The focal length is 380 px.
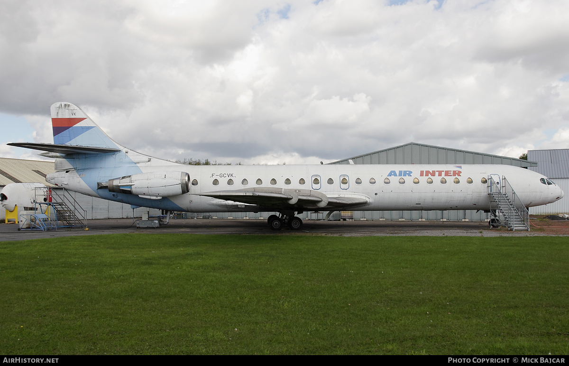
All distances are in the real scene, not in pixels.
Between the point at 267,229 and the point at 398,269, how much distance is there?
43.5 ft

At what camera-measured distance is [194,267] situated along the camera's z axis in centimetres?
970

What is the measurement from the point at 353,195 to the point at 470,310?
14.9m

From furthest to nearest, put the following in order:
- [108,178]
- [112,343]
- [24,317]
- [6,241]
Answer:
[108,178], [6,241], [24,317], [112,343]

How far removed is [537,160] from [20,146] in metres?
47.3

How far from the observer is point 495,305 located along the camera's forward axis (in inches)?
246

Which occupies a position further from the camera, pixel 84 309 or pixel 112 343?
pixel 84 309

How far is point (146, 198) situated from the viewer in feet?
68.6

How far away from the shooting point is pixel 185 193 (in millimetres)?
20922

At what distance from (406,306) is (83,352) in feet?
15.4

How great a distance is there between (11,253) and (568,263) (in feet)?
53.1

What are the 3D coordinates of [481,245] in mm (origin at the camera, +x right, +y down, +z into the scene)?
(6759, 2155, 13062)

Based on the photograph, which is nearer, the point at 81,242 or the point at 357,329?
the point at 357,329

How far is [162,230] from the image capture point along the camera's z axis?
21.8 m

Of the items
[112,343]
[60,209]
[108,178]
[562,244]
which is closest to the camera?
[112,343]

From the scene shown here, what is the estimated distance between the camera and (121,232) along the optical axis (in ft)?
68.4

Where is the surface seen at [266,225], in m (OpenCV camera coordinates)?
(-1.17, 2.80, 25.09)

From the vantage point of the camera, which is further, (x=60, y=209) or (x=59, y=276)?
(x=60, y=209)

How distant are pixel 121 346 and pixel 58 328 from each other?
130 cm

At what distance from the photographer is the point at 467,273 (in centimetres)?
866

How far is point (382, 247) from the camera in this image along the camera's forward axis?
12953 mm

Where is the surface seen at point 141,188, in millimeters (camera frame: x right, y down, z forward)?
(-7652, 316, 20312)

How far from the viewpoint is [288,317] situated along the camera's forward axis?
576 cm
